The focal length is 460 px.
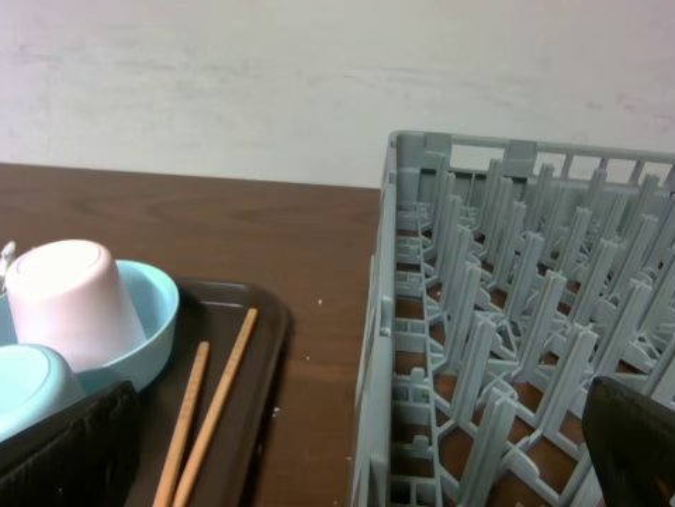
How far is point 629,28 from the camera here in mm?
490

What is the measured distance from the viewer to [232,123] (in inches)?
22.94

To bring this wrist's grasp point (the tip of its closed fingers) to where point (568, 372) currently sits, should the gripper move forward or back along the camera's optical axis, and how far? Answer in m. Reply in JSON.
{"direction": "forward", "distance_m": 0.160}

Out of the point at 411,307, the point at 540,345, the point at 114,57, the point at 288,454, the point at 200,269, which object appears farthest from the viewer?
the point at 114,57

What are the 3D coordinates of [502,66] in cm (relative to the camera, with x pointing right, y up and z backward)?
(19.2, 21.7, -52.1)

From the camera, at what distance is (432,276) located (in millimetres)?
413

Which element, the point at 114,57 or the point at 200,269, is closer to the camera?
the point at 200,269

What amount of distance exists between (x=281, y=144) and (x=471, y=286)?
0.374m

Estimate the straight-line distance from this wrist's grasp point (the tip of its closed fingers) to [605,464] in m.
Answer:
0.050

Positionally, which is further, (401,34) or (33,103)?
(33,103)

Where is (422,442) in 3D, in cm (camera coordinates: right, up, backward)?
(4.9, -10.9, -26.2)

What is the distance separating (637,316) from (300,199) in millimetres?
394

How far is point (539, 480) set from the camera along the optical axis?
247mm

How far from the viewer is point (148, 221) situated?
0.508 meters

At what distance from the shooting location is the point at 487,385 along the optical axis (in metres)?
0.303

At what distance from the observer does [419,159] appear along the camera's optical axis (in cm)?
51.6

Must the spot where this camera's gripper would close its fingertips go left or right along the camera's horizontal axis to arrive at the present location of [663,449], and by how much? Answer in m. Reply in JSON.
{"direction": "right", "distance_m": 0.048}

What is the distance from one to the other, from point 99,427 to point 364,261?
1.263 feet

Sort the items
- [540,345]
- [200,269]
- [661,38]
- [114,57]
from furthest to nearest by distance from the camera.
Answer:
[114,57], [661,38], [200,269], [540,345]

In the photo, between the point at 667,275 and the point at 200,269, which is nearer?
the point at 667,275

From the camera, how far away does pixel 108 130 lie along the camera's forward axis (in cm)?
60.1

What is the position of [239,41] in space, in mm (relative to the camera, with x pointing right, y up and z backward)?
(-113, 247, -532)

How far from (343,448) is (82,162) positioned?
0.552m

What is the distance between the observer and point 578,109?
538 mm

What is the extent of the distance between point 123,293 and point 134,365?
0.151ft

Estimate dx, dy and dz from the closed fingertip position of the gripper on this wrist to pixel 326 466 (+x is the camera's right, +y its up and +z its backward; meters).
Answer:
(-0.009, -0.090, -0.172)

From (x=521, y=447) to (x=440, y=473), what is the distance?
5.4 cm
